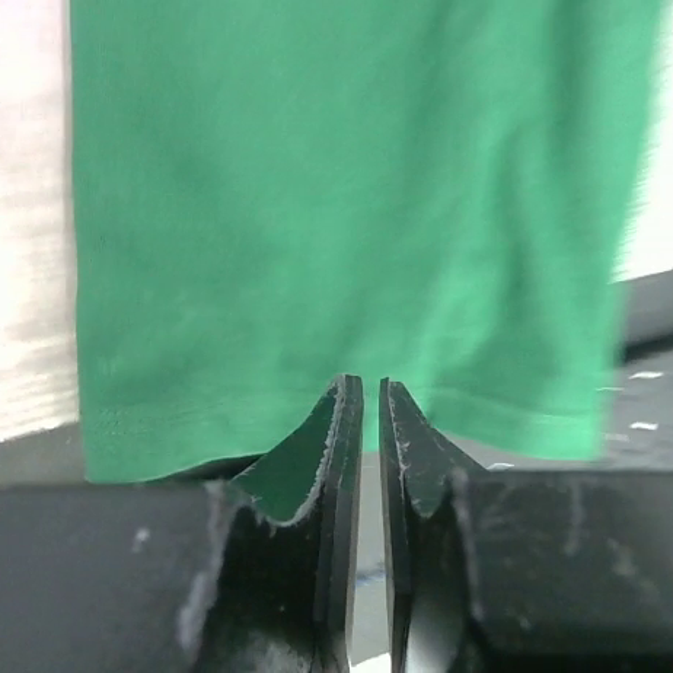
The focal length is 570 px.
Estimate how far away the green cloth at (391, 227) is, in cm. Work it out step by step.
Physical size ≈ 22.1 cm
Opposite edges: (76, 227), (624, 227)
Apparent size = 624 - 76 = 548 px
Depth = focal length * physical size / apparent size = 570 * 22.1 / 548 = 23.0 cm
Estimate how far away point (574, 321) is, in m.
0.254
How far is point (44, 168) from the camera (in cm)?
17.4
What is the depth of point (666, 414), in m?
0.294
